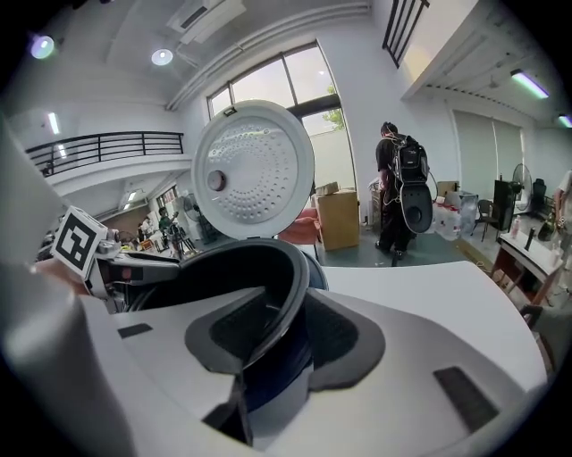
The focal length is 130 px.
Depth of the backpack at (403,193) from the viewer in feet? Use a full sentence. From the viewpoint of this photo, the backpack at (403,193) is 3.3 feet away.
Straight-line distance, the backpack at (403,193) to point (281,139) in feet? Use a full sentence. The backpack at (403,193) and point (281,139) sit about 4.4 feet from each other.
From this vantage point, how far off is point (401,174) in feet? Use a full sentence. Point (401,174) lies at roughly 3.2 feet from the camera.
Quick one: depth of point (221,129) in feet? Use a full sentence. From the viewpoint of this photo, point (221,129) is 0.7 feet away.
